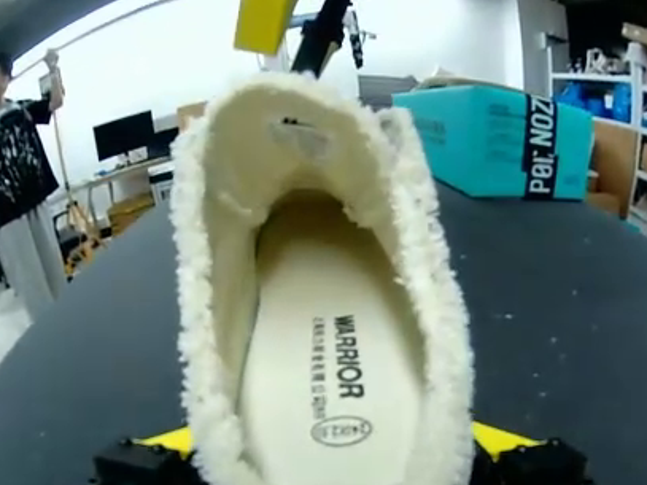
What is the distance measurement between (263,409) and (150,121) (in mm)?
3428

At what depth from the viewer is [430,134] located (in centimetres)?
49.2

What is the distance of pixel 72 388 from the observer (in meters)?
0.133

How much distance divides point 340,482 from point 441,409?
29 millimetres

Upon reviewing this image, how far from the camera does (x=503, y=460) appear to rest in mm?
58

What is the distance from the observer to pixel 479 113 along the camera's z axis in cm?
35.0

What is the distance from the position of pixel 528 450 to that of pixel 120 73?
12.759 ft

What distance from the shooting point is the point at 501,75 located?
3.145 m

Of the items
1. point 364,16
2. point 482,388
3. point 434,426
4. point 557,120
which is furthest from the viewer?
point 364,16

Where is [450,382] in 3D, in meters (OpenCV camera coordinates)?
(0.027, 0.029, 0.063)

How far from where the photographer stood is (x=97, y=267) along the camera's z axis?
0.294 m

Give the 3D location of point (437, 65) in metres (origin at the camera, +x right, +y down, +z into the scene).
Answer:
(1.187, -1.961, 3.108)

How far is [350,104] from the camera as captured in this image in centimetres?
10.1

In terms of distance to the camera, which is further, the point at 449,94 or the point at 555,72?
the point at 555,72

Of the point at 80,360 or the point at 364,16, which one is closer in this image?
the point at 80,360

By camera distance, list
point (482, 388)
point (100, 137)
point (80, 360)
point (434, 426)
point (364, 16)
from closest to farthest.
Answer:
point (434, 426)
point (482, 388)
point (80, 360)
point (100, 137)
point (364, 16)

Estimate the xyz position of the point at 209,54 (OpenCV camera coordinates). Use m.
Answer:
(-1.131, -1.917, 2.822)

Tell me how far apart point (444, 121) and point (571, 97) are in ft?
11.210

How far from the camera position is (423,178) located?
94mm

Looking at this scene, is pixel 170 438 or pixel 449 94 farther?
pixel 449 94

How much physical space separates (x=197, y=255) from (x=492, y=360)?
13.2 cm

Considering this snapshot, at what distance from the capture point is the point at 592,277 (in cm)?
19.7

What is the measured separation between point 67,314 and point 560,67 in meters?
4.316
